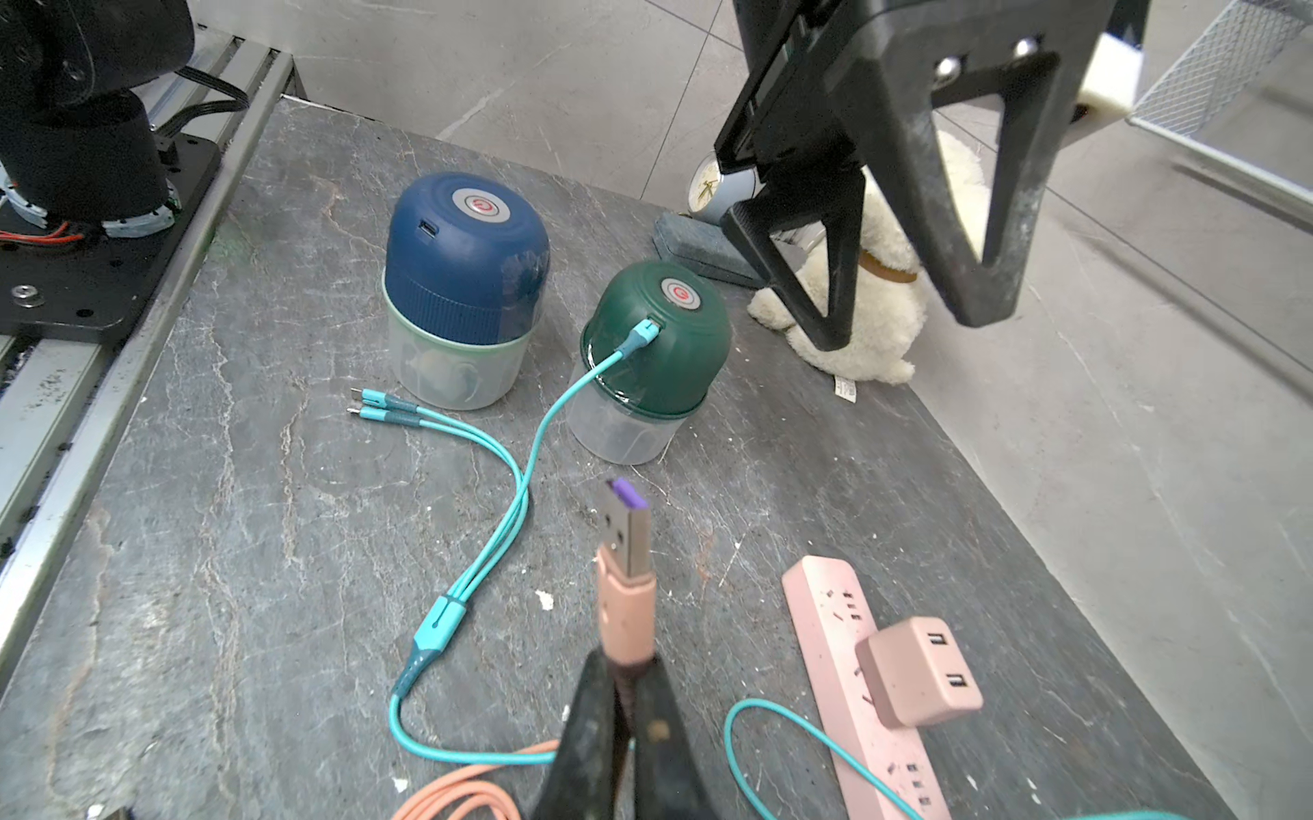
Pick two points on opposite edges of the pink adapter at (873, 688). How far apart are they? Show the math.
Physical size ≈ 8.2 cm
Opposite edges: (832, 737), (935, 618)
Apparent size = √((935 − 832)² + (737 − 618)²) = 157 px
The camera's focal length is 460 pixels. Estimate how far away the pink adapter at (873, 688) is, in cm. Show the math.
Depth = focal length × physical size / apparent size = 460 × 8.2 / 157 = 24.0 cm
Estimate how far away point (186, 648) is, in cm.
18.0
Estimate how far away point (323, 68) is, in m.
0.505
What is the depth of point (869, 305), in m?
0.465
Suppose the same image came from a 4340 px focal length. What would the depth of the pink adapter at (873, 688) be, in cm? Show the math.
Depth = focal length × physical size / apparent size = 4340 × 8.2 / 157 = 226.7 cm
